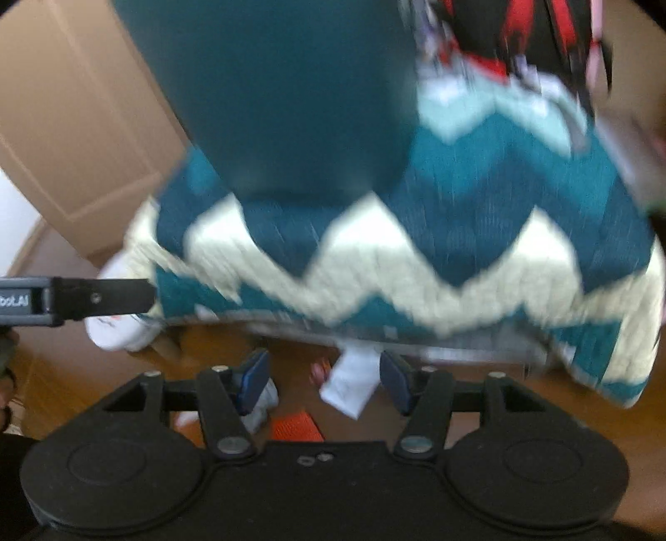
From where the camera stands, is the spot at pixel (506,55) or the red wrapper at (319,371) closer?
The spot at pixel (506,55) is closer to the camera.
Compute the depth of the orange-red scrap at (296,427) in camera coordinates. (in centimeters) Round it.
I'd say 54 cm.
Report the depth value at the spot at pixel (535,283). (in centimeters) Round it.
Estimated at 22 cm.
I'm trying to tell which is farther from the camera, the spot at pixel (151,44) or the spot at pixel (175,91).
It's the spot at pixel (175,91).
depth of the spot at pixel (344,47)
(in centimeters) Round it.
Approximately 14 cm.
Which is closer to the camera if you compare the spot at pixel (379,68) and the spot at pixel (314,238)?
The spot at pixel (379,68) is closer.
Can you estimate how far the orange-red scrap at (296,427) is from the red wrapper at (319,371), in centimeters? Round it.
Around 12 cm, point to point.
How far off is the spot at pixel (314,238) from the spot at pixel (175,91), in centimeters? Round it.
Best guess: 17 cm.
